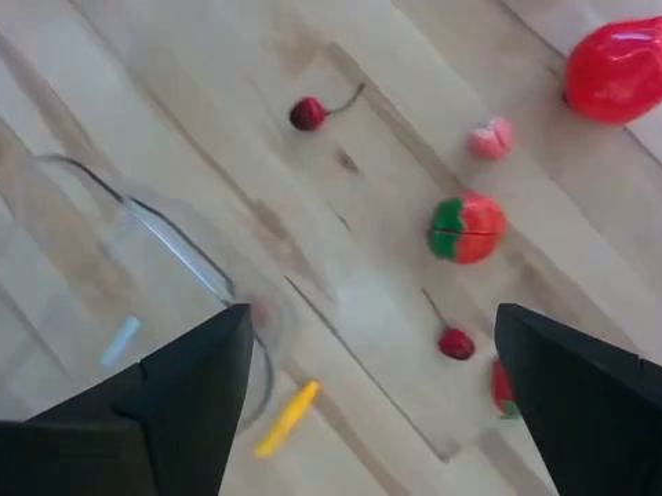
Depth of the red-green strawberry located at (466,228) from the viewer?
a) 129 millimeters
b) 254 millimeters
b

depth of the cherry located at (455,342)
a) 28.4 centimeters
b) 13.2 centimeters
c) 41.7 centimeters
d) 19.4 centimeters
a

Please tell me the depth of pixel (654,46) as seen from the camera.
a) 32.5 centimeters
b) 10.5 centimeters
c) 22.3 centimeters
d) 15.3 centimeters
c

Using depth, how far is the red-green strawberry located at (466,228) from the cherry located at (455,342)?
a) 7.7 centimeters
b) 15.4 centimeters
a

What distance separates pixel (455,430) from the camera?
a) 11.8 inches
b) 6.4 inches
a

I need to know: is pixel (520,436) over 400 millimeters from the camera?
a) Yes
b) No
b

